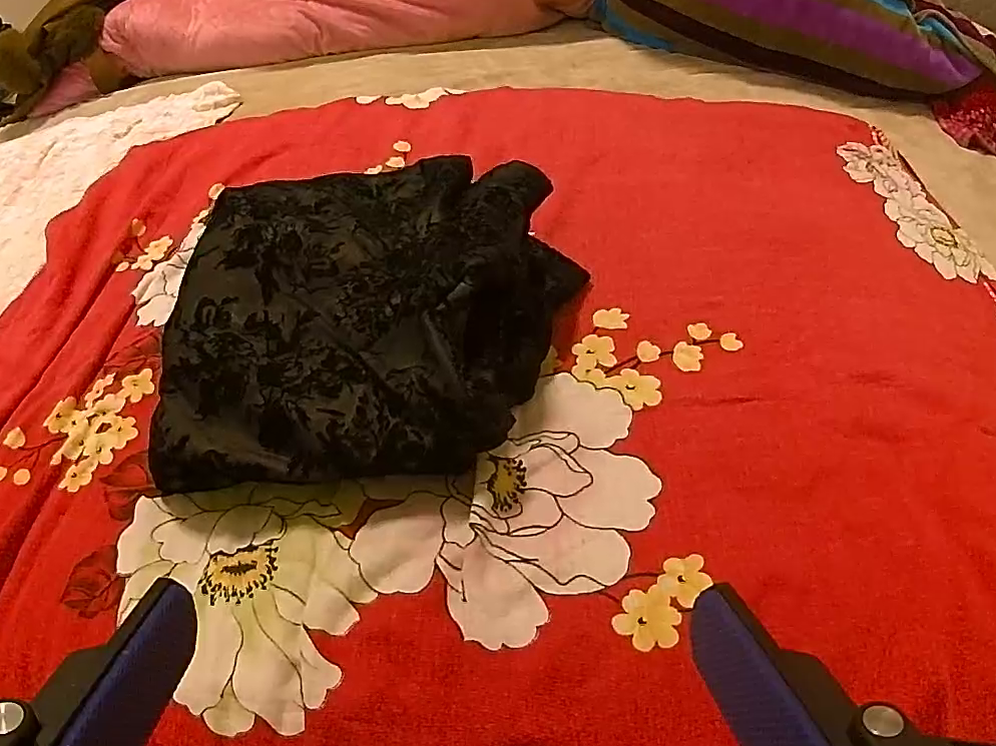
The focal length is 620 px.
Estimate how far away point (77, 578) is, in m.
0.28
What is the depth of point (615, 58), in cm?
69.5
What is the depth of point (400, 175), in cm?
39.0
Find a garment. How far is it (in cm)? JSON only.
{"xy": [357, 326], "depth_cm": 28.7}
